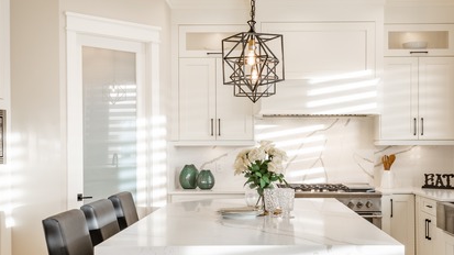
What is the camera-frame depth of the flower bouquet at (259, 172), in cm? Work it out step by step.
Edge pixels: (264, 141), (264, 212)
True size across the view ~ 38.5 cm
Size in the image = 212 - 141 = 71 px
Focal length ~ 620 px
Depth = focal length * true size / size in the image = 620 * 38.5 / 71 = 336.2 cm
